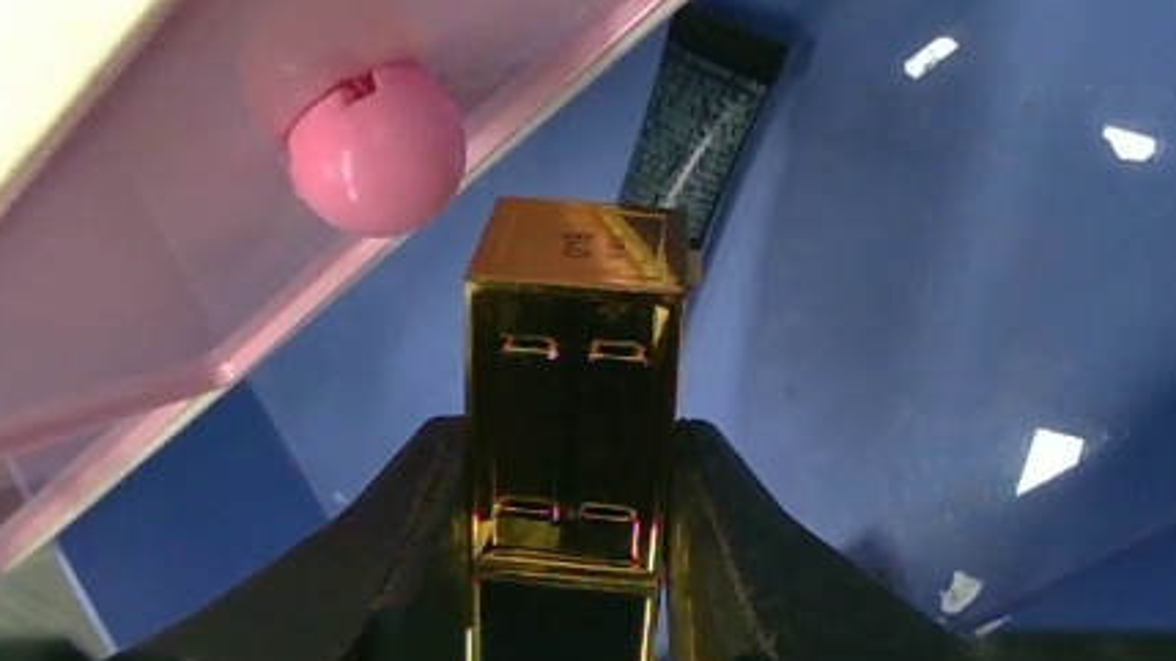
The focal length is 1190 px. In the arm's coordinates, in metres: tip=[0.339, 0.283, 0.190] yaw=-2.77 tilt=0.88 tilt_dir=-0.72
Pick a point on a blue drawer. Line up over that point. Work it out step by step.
Blue drawer: at (1100, 363)
Going straight down, the gripper lands at: (800, 343)
Error right in the picture: about 0.053 m
Error up in the picture: about 0.000 m
Picture right, in the arm's axes = (cos(yaw), sin(yaw)) = (cos(-2.77), sin(-2.77)) = (-0.932, -0.363)
Picture up, in the arm's axes = (-sin(yaw), cos(yaw)) = (0.363, -0.932)
Move = error right * picture right + error up * picture up = 0.053 * (-0.932, -0.363) + 0.000 * (0.363, -0.932) = (-0.049, -0.019) m
New position = tip + move = (0.339, 0.283) + (-0.049, -0.019) = (0.290, 0.264) m
Distance to move = sqrt((-0.049)^2 + (-0.019)^2) = 0.053 m
Already lined up (within 0.02 m)? 0.053 >= 0.02, so no
